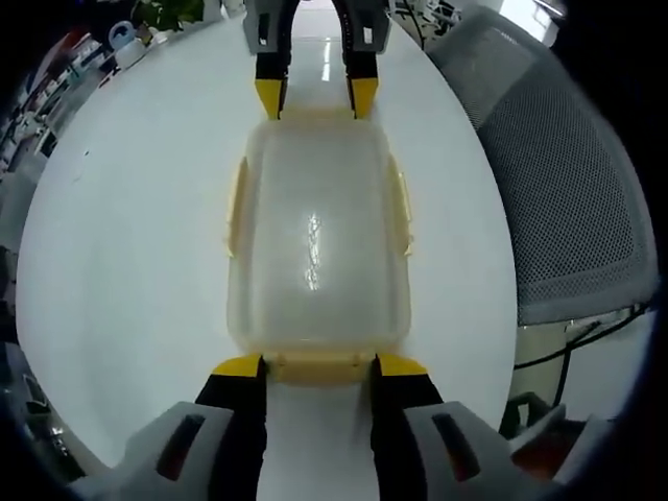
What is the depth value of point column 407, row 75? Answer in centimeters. 20.2
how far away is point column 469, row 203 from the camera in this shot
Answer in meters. 0.154
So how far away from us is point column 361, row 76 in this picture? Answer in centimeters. 12.5
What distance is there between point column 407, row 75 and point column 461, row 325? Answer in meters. 0.288
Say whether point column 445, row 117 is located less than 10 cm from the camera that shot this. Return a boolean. false
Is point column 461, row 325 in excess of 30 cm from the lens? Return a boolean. false
